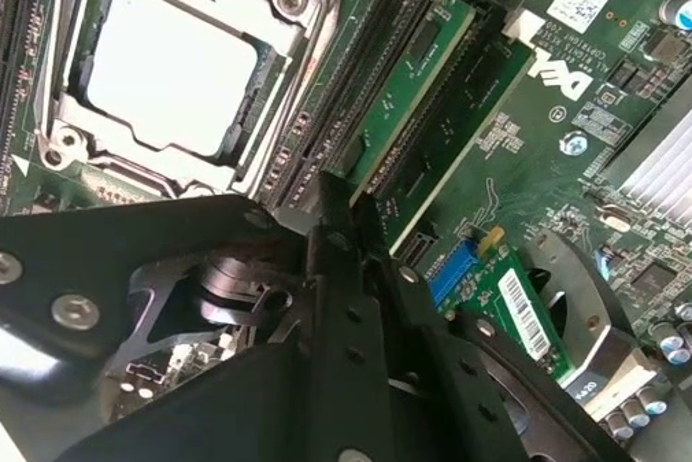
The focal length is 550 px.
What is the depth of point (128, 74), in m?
0.160
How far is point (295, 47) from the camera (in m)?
0.155
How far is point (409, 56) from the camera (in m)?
0.155
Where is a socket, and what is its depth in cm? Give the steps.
Pixel: (171, 62)
Edges: (53, 27), (310, 84)
Span in the image = sqrt((310 - 53)^2 + (84 - 27)^2) = 263 px
True span: about 7.7 cm
Distance from the camera = focal length * true span / span in the image = 550 * 7.7 / 263 = 16.1 cm
